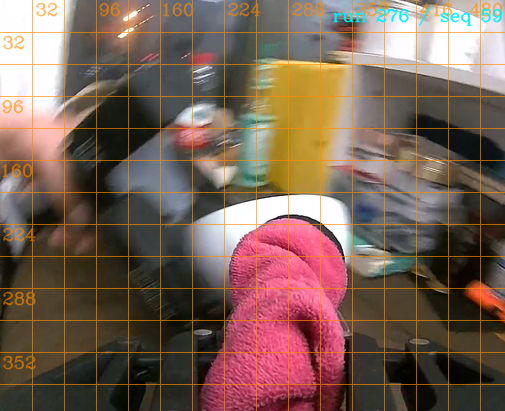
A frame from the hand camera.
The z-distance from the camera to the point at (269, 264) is 12.4 cm.
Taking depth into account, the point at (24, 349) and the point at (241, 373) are 22.1 cm apart.
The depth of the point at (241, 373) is 7.5 cm.
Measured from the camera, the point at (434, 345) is 8.1 cm away.
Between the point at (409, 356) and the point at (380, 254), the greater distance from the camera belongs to the point at (380, 254).
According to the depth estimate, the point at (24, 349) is 20.2 cm from the camera.
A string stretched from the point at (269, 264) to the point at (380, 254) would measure 28.6 cm.
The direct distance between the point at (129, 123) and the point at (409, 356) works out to 15.5 cm.
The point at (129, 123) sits 16.3 cm from the camera.
